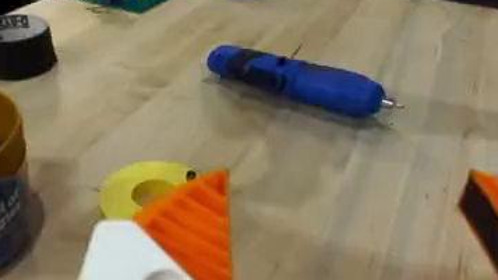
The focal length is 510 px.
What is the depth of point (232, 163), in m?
0.478
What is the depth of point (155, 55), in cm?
66.2
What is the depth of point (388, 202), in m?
0.442
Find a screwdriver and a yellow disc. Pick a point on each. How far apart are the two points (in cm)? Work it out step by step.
Screwdriver: at (335, 89), depth ≈ 53.4 cm
Yellow disc: at (134, 187), depth ≈ 42.1 cm
Gap across the image ≈ 21.3 cm
Depth gap = 53.4 - 42.1 = 11.3 cm
Total distance = √(gap across the image² + depth gap²) = √(21.3² + 11.3²) = 24.1 cm
